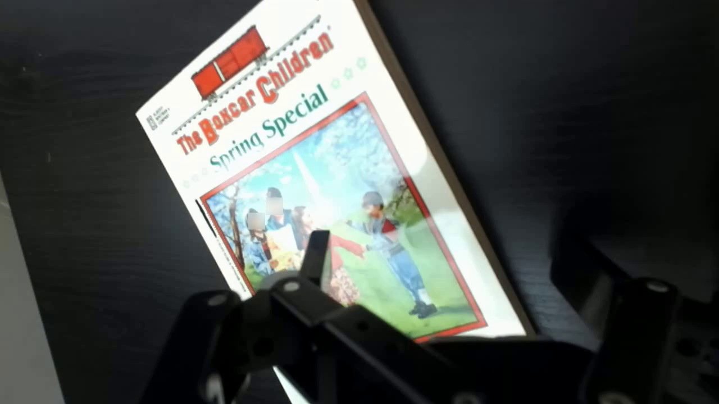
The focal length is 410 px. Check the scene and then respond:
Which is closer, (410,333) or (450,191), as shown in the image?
(450,191)

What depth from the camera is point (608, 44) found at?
145 mm

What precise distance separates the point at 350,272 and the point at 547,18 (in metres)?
0.13

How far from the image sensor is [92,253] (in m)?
0.27

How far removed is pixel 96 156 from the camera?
24.9 centimetres

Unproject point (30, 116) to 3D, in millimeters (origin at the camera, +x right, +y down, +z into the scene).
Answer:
(-210, -55, 261)

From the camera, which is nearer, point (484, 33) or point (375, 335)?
point (375, 335)

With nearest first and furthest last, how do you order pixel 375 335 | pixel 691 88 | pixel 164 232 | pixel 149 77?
pixel 375 335
pixel 691 88
pixel 149 77
pixel 164 232

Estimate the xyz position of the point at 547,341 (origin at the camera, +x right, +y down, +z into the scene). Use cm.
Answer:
(4.4, 3.2, 9.7)

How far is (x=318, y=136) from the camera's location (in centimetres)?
18.2

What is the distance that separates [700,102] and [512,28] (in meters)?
0.07

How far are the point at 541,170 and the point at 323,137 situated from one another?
91mm

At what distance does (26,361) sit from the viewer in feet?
1.01

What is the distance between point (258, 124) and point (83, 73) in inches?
5.00

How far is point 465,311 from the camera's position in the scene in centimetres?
17.6

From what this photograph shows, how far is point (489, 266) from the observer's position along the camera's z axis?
0.552ft

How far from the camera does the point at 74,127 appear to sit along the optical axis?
0.25m

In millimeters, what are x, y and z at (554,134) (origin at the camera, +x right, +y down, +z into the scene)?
(74, -26, 157)

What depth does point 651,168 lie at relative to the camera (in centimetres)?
14.9

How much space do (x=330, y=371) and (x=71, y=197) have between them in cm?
25.0

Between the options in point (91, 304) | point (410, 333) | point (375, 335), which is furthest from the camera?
point (91, 304)

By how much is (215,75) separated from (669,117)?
184 millimetres

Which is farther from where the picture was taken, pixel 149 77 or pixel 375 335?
pixel 149 77
